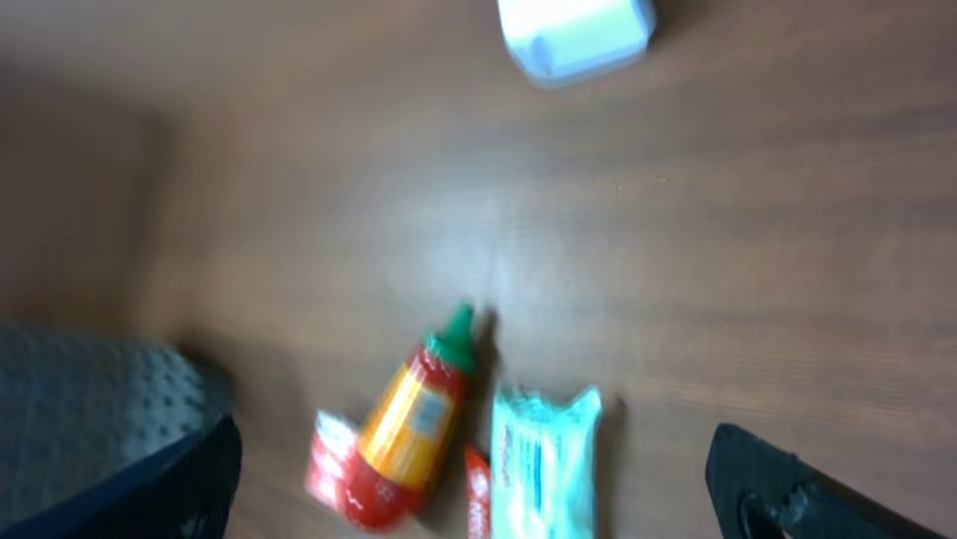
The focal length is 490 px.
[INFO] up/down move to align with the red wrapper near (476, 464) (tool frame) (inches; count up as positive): -8.3
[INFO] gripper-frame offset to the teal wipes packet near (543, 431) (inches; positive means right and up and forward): 1.7, -6.0, 6.5
